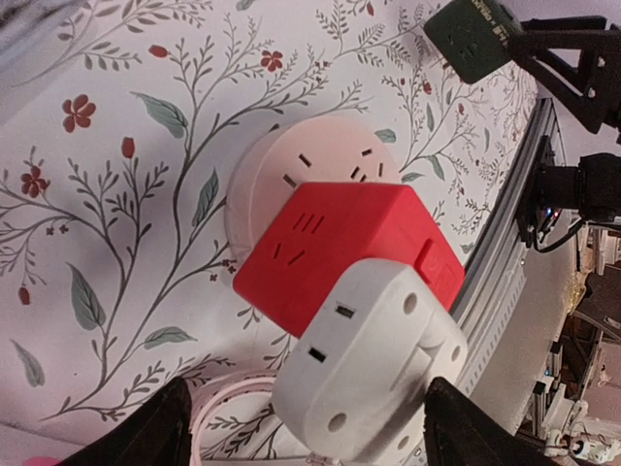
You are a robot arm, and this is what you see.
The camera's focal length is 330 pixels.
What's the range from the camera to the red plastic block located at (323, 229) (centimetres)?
approximately 11.8 cm
